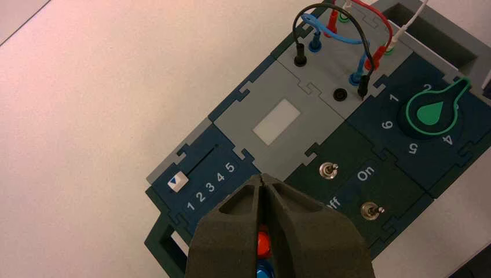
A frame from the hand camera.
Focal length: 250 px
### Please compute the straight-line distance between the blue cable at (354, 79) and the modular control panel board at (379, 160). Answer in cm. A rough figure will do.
9 cm

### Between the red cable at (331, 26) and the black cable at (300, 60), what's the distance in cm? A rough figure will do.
5 cm

